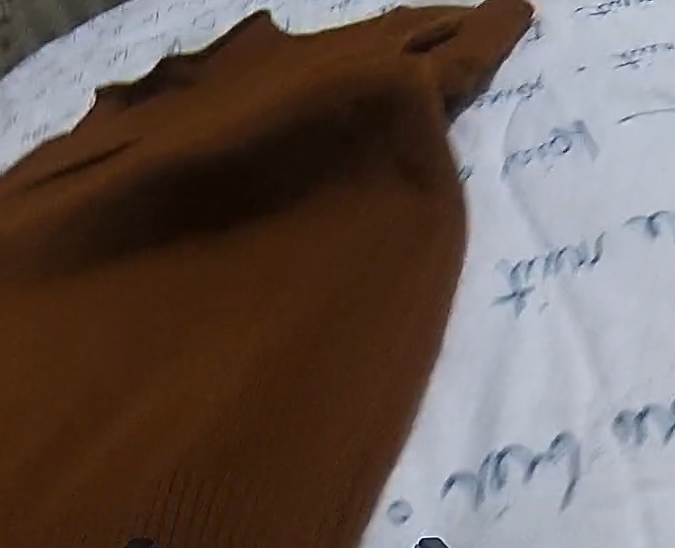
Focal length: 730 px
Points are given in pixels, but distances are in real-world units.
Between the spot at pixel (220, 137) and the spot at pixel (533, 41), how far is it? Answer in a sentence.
The spot at pixel (533, 41) and the spot at pixel (220, 137) are 0.166m apart.
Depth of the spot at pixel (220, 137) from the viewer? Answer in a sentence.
In this image, the depth of the spot at pixel (220, 137) is roughly 0.289m.
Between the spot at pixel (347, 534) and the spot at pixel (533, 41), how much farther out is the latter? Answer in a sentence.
Taking the spot at pixel (347, 534) as the reference, the spot at pixel (533, 41) is farther away by 0.196m.
